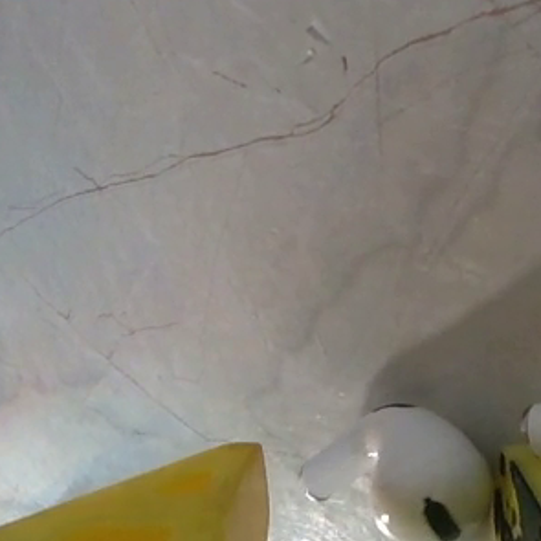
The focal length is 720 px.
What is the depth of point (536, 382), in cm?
8.6
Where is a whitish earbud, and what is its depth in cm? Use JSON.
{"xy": [422, 464], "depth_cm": 8.6}
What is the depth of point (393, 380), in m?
0.100
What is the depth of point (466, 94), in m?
0.080
